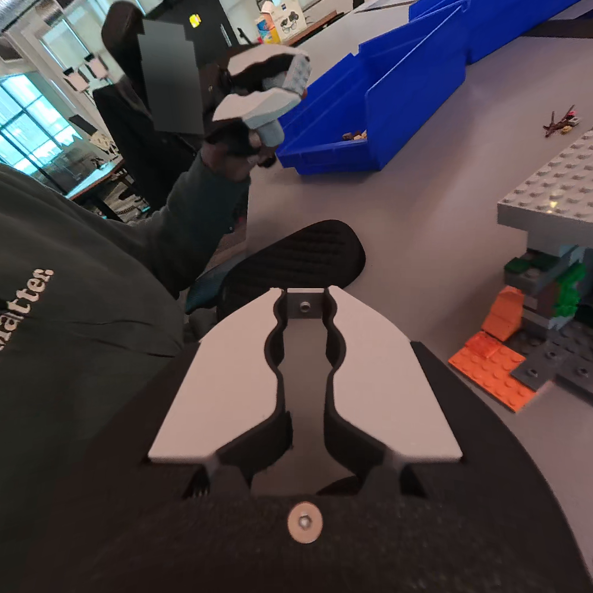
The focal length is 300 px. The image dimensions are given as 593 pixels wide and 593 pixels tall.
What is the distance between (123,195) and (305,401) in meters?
4.387

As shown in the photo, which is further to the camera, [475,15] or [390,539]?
[475,15]

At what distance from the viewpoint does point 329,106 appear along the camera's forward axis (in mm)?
590

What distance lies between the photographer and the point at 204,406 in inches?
2.88

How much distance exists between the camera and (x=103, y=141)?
3935 millimetres

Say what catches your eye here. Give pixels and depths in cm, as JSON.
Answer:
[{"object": "light grey studded roof plate", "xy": [582, 189], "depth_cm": 13.2}, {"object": "brick build", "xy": [567, 286], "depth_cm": 15.0}, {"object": "orange plate", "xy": [489, 371], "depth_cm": 18.5}, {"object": "black chair armrest", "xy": [296, 259], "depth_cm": 34.9}, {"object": "small dark grey plate", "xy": [304, 306], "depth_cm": 12.9}]

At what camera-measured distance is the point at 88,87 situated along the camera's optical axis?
17.047 ft

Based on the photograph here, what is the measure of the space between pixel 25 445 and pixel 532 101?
60.7 centimetres

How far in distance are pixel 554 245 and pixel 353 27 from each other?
1393 millimetres

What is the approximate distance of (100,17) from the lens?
5.171m

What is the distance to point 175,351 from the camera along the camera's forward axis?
0.283m

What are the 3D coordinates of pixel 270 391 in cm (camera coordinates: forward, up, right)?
(7.7, -2.5, -0.7)

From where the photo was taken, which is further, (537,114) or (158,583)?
(537,114)

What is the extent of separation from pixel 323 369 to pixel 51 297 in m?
0.231

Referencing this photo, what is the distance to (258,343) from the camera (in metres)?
0.094

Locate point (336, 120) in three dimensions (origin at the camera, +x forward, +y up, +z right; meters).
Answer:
(0.603, 0.340, 0.078)

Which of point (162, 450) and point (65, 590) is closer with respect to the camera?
point (65, 590)

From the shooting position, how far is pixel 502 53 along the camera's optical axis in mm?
528
